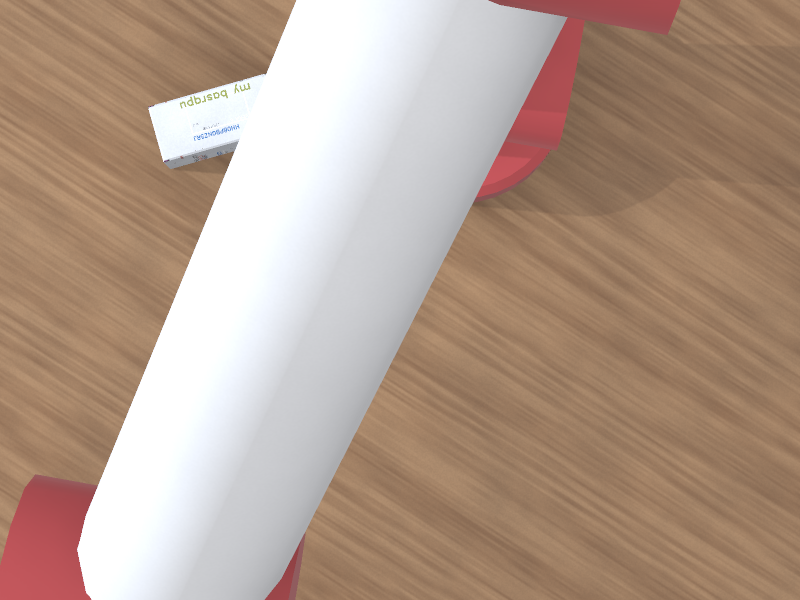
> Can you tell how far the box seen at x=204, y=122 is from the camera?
Approximately 106.3 cm.
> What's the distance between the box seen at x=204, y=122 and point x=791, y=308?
Approximately 28.1 cm.
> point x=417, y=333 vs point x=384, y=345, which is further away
Point x=417, y=333.
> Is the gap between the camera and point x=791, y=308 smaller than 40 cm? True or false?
False.
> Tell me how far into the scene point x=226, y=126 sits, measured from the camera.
Approximately 106.3 cm.
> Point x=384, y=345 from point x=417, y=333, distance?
Approximately 50.9 cm.
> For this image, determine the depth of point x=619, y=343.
Approximately 109.3 cm.
